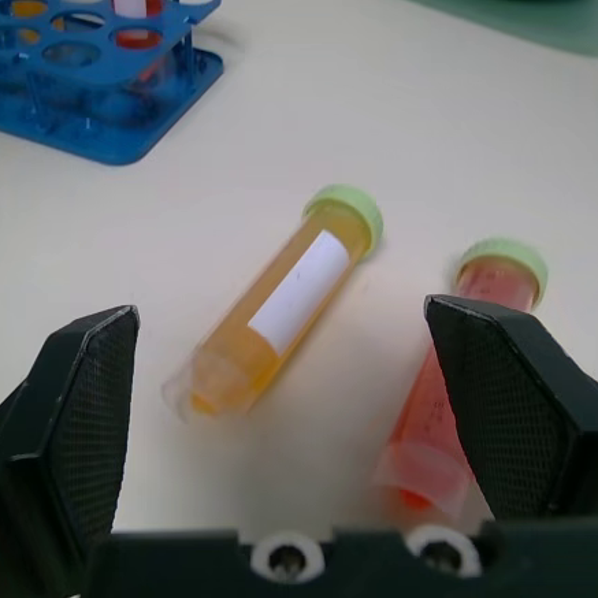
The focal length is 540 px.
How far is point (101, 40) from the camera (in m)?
0.259
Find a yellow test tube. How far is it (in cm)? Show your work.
Pixel: (237, 361)
Opposite edges: (250, 286), (306, 330)
Size in pixels = sqrt((306 - 250)^2 + (330 - 286)^2) = 71 px
Actual size: about 2.4 cm
Distance = focal length * actual size / size in pixels = 540 * 2.4 / 71 = 18.3 cm
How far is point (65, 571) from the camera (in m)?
0.068
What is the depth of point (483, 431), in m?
0.082
